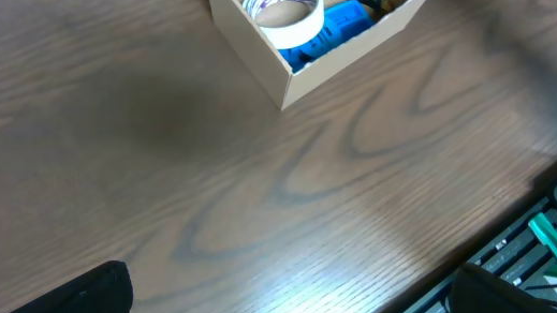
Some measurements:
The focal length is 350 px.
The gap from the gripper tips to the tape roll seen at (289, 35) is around 0.311 m.
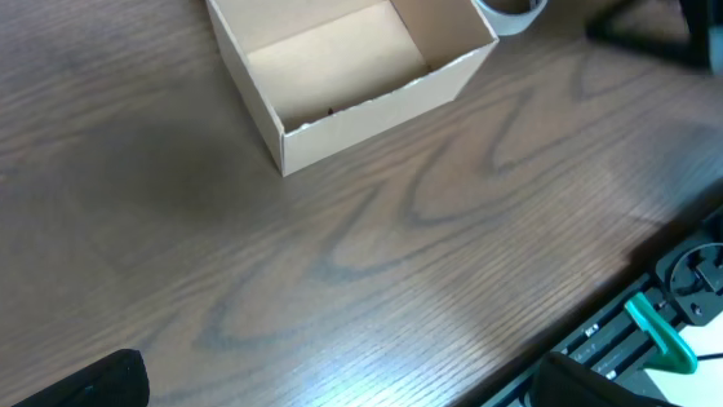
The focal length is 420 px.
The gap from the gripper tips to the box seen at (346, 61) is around 0.380 m.
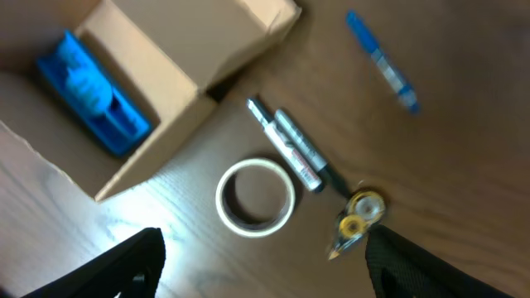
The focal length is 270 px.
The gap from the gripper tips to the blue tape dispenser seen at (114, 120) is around 0.276 m.
